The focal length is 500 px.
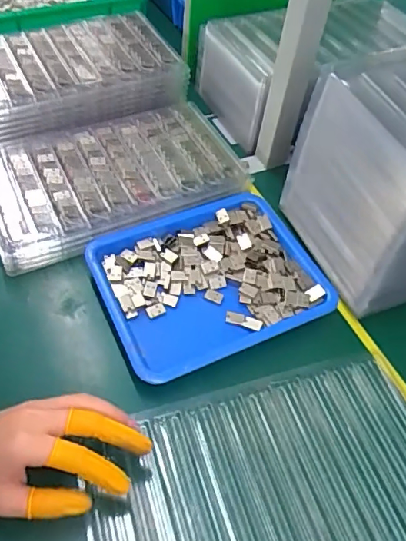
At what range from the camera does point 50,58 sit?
0.622 m

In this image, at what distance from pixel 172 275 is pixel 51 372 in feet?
0.500

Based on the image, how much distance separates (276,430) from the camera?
0.451m

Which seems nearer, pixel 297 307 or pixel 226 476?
pixel 226 476

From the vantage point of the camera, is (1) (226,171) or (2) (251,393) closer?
(2) (251,393)

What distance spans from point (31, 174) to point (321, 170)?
325 millimetres

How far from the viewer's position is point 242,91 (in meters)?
0.645

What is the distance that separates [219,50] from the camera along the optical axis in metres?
0.663

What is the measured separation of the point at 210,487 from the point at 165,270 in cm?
21.1

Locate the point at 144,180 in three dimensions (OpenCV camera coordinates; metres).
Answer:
(-0.069, -0.106, 0.581)

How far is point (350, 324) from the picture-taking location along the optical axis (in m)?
0.522

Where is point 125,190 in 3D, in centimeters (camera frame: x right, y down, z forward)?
(-8.9, -9.3, 56.8)

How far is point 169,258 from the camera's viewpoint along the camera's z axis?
0.541 m

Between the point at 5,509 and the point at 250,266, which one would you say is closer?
the point at 5,509

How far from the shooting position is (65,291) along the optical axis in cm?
51.8

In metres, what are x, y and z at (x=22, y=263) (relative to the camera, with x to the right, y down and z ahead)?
(-0.191, -0.007, 0.523)

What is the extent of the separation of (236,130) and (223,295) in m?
0.289

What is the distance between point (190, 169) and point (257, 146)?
127 mm

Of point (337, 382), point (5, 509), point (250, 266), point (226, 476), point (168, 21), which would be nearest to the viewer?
point (5, 509)

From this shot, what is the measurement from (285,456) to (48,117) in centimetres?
45.8

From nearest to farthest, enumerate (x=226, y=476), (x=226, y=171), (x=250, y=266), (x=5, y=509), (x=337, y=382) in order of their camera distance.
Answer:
(x=5, y=509) < (x=226, y=476) < (x=337, y=382) < (x=250, y=266) < (x=226, y=171)

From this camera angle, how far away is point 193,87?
29.94 inches

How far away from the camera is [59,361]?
47.6cm
